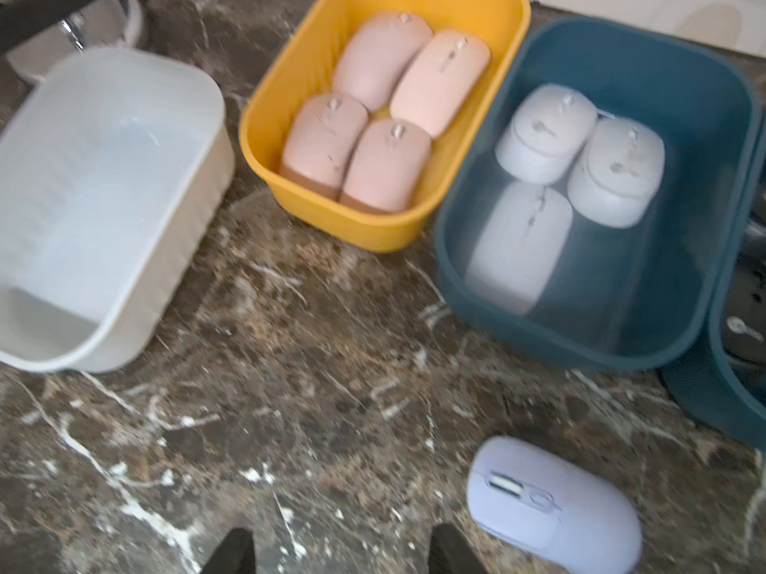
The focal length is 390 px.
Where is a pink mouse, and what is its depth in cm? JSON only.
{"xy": [380, 51], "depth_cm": 35.0}
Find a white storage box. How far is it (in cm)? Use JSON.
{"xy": [54, 259], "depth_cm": 34.7}
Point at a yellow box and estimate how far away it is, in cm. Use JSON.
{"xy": [481, 7], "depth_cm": 34.1}
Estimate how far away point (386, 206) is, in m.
0.305
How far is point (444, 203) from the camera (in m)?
0.262
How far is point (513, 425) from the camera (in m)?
0.282
